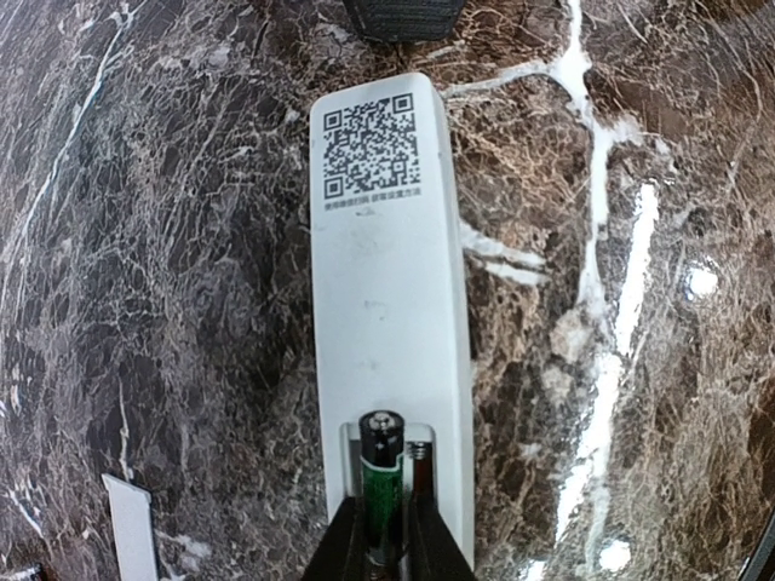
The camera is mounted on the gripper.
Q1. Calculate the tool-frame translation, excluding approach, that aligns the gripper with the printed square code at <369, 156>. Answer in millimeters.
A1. Left 4 millimeters and up 77 millimeters.

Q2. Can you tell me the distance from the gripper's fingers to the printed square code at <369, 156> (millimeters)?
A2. Roughly 88 millimeters.

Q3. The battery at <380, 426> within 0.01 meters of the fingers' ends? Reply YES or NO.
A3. NO.

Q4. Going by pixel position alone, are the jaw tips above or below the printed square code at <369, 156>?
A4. Below.

